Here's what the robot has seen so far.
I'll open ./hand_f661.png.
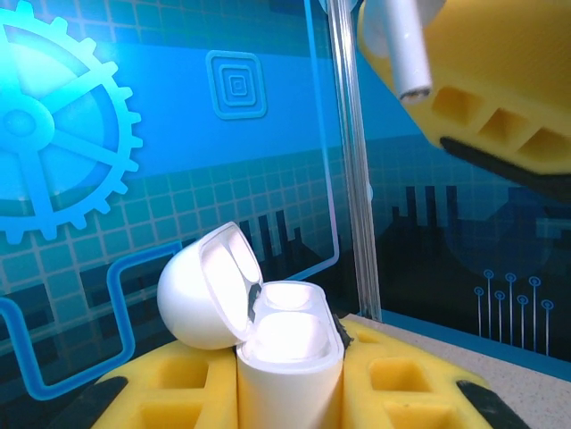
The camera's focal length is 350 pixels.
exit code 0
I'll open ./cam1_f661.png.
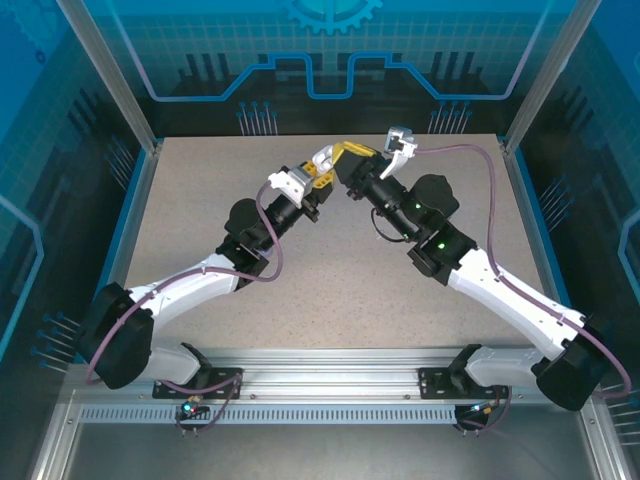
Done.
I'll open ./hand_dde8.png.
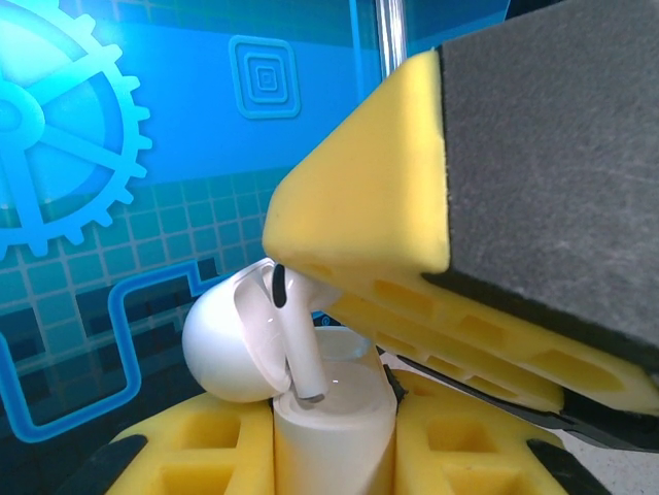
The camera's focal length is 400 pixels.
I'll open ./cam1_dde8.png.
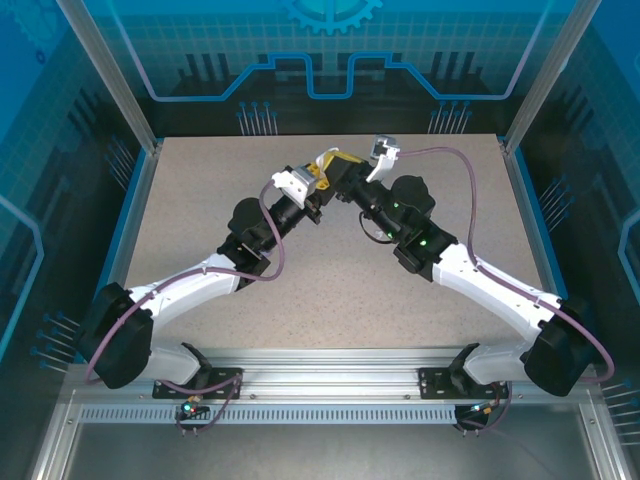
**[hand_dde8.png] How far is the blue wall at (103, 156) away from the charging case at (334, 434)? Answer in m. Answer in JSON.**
{"value_m": 0.503}

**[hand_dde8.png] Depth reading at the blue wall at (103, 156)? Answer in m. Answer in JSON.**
{"value_m": 0.465}

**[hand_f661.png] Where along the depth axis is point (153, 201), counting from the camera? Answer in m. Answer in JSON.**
{"value_m": 0.527}

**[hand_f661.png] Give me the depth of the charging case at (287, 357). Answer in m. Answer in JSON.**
{"value_m": 0.068}

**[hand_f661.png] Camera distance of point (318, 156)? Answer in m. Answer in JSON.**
{"value_m": 0.753}

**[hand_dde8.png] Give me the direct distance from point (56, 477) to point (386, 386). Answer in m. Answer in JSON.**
{"value_m": 0.553}

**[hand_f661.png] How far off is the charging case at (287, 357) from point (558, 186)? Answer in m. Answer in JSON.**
{"value_m": 0.075}

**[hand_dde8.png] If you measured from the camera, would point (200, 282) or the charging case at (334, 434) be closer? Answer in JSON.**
{"value": "charging case at (334, 434)"}

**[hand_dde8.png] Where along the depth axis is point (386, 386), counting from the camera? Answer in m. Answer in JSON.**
{"value_m": 0.071}

